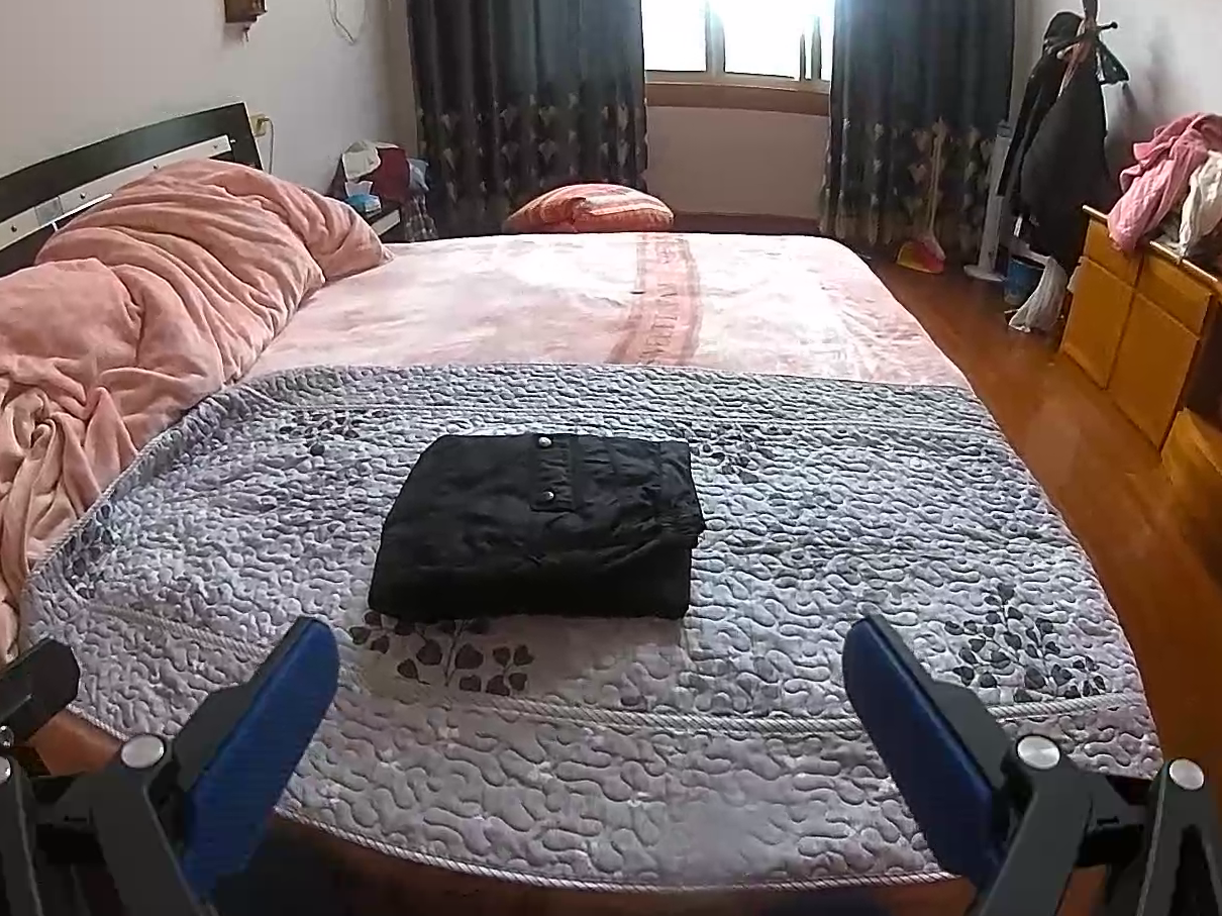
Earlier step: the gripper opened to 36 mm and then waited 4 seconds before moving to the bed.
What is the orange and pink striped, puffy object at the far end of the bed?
A pillow or cushion
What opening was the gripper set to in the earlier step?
36 mm
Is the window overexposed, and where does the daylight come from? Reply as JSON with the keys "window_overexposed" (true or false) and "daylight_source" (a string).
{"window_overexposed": true, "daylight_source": "window at the back of the room"}
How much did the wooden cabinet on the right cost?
The photo can't tell us what the cabinet cost.
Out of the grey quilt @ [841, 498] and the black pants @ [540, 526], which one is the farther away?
The grey quilt, it's more distant.
